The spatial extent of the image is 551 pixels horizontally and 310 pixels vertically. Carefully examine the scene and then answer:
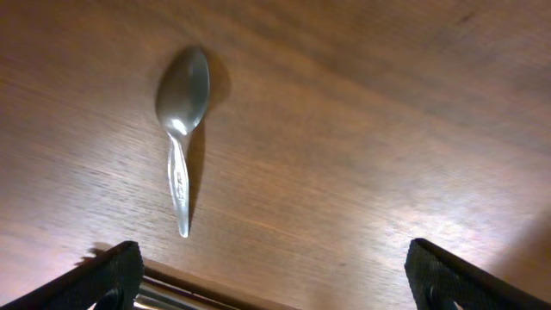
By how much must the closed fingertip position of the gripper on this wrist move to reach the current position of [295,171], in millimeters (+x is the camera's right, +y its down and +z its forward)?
(12, -24, 69)

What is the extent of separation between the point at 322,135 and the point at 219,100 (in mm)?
58

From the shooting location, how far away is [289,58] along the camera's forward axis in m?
0.134

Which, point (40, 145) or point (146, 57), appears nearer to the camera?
point (146, 57)

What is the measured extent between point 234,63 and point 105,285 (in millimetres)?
106

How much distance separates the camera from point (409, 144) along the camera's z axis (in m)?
0.148

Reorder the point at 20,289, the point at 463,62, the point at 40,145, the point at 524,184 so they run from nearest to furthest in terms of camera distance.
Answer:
the point at 463,62, the point at 524,184, the point at 40,145, the point at 20,289

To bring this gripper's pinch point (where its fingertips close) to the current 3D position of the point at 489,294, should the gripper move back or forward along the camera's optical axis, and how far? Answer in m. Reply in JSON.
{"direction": "back", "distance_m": 0.035}

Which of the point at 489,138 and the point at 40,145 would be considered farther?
the point at 40,145

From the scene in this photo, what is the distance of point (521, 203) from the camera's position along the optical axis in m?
0.156

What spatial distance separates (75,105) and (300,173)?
0.138 meters

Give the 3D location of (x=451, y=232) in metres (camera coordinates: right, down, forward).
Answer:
(0.109, 0.047, 0.172)

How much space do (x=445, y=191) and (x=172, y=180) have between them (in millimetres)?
159

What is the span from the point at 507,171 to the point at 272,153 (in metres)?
0.127

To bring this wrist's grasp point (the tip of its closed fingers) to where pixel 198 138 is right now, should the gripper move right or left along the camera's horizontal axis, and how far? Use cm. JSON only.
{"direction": "left", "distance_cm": 4.4}

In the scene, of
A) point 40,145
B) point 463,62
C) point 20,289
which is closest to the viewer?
point 463,62

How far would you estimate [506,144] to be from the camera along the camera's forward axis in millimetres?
141

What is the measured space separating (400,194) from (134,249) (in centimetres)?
13.9

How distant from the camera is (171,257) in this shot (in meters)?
0.217

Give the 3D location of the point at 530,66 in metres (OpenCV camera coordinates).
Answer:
(0.114, -0.040, 0.124)

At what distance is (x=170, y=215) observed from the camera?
7.67 inches

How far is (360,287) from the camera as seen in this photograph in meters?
0.206

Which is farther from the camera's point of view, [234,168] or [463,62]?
[234,168]

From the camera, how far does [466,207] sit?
16.2cm

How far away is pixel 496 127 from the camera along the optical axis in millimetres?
138

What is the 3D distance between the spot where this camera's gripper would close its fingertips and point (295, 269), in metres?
0.122

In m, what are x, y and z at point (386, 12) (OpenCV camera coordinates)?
(0.048, -0.062, 0.120)
